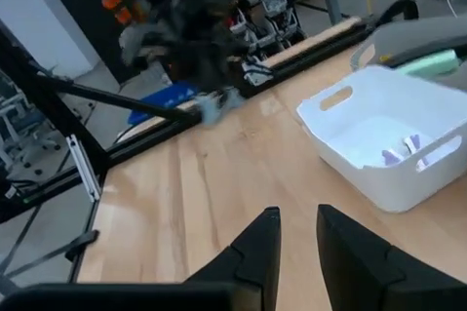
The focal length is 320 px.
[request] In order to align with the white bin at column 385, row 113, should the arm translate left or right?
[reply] Right.
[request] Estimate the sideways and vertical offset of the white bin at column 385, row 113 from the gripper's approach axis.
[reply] Right 171 mm; down 42 mm.
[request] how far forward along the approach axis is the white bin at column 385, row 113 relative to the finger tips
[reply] 384 mm.
